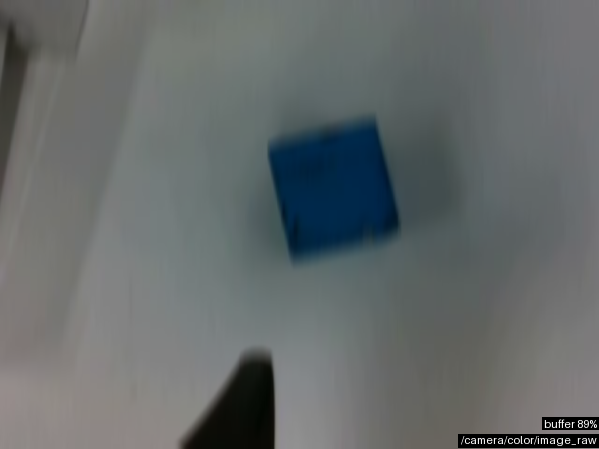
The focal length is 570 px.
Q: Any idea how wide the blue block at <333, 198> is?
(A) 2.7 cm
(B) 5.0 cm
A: (B) 5.0 cm
